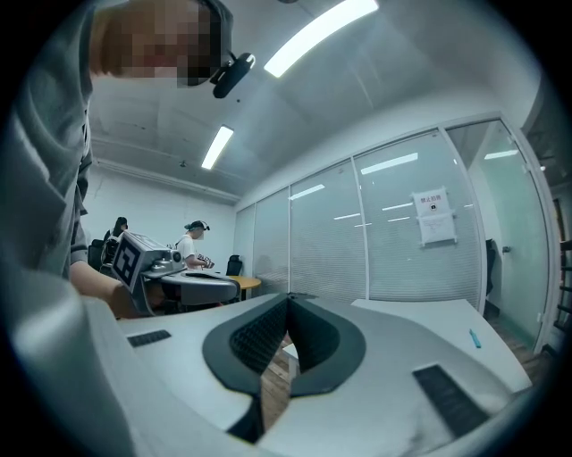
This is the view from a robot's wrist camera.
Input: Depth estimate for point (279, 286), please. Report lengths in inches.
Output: It's roughly 82.1 in from the lens.
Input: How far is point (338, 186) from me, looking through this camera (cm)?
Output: It's roughly 161.4 cm from the lens.
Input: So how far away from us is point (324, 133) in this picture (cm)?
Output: 185.6 cm or so.
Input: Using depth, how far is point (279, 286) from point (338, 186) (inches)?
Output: Looks like 69.0 in.
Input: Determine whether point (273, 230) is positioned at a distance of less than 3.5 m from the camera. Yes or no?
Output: yes
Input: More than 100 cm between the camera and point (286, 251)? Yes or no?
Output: yes
